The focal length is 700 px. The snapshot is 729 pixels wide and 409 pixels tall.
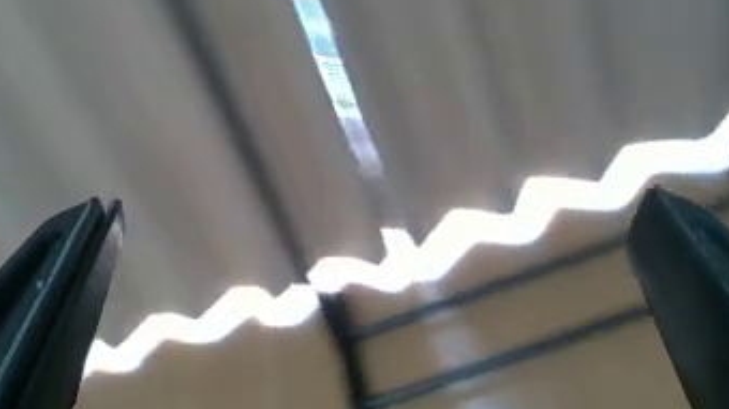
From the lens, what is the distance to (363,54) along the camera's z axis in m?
1.153

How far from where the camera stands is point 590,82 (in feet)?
4.038

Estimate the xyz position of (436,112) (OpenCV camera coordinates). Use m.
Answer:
(0.120, -0.158, 1.236)

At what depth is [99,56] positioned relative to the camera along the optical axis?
3.583ft

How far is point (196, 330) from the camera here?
1.414 m

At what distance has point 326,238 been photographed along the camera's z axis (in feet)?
4.449

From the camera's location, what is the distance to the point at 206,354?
4.496 feet

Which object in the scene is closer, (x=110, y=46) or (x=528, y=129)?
(x=110, y=46)

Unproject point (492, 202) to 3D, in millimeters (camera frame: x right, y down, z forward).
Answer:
(236, -4, 1347)

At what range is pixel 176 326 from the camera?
4.654 ft

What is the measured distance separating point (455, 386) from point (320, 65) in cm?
55.6

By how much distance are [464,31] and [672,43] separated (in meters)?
0.357

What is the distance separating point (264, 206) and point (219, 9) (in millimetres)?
360

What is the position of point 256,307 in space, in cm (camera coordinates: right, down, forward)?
(-21.9, 20.5, 140.5)

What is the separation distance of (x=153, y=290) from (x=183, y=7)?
0.568 meters

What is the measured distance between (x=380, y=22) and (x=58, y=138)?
0.560 meters

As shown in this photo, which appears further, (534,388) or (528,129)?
(528,129)

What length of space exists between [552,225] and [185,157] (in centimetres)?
67.9

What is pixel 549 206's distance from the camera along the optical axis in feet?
4.483

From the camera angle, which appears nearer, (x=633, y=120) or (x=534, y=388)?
(x=534, y=388)

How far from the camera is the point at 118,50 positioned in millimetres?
1091
